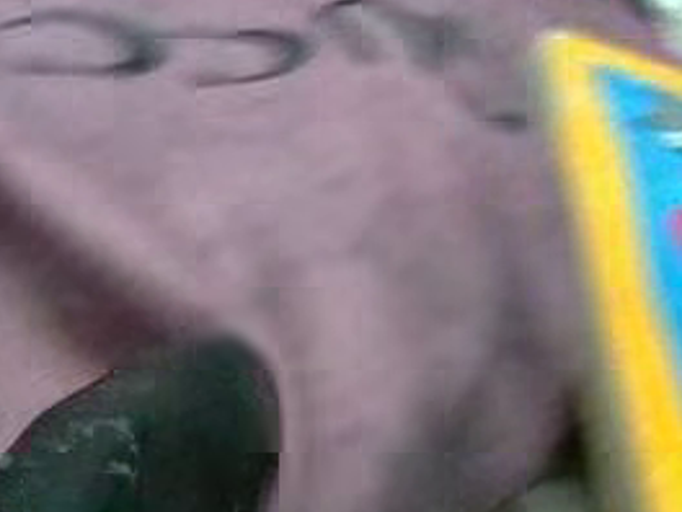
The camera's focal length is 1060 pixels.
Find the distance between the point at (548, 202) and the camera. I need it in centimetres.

About 16.1 centimetres from the camera.

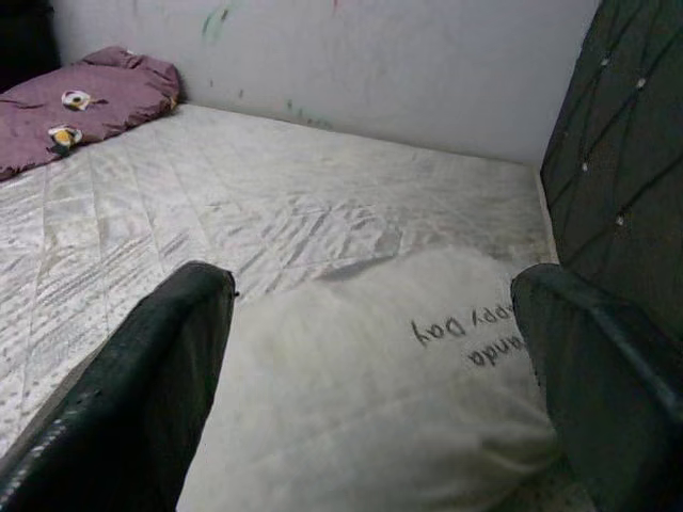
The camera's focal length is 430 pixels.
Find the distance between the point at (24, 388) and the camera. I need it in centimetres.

About 52.7 centimetres from the camera.

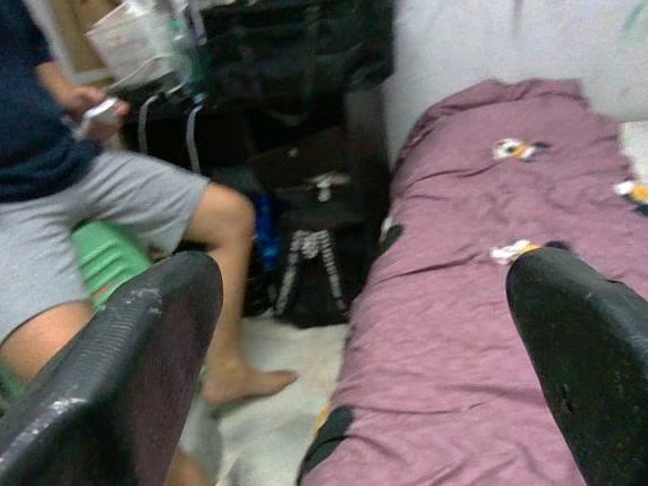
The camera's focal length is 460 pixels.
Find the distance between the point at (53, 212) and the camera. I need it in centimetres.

About 80.6 centimetres from the camera.

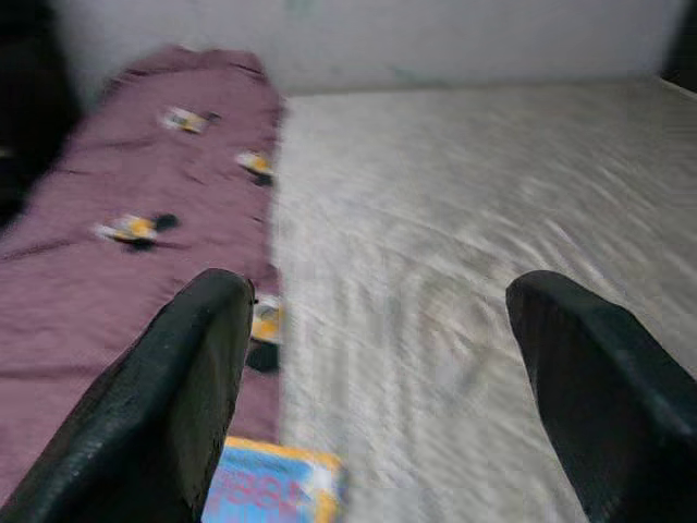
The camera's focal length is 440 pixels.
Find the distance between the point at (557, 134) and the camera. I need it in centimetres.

About 106.9 centimetres from the camera.

